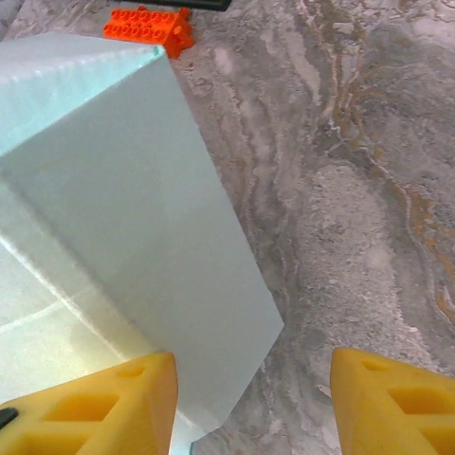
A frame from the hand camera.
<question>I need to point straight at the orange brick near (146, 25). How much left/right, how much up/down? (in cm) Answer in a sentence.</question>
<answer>Getting the TCP in line with the orange brick near (146, 25) takes 9.2 centimetres to the left and 9.6 centimetres up.</answer>
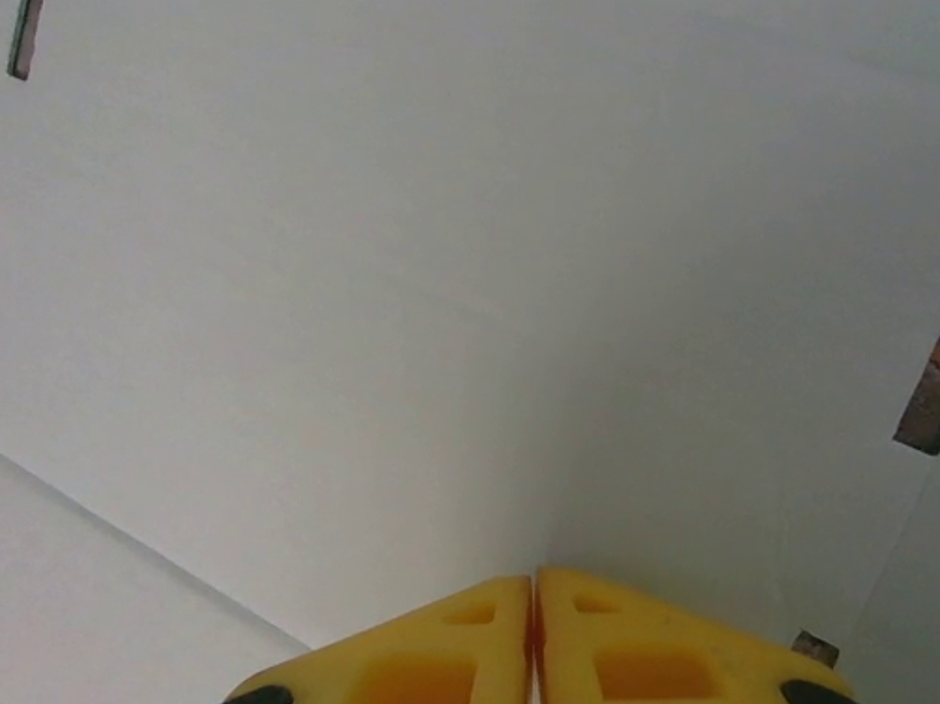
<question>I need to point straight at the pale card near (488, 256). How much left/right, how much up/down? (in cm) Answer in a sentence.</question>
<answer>Getting the TCP in line with the pale card near (488, 256) takes 0.6 centimetres to the left and 3.9 centimetres up.</answer>
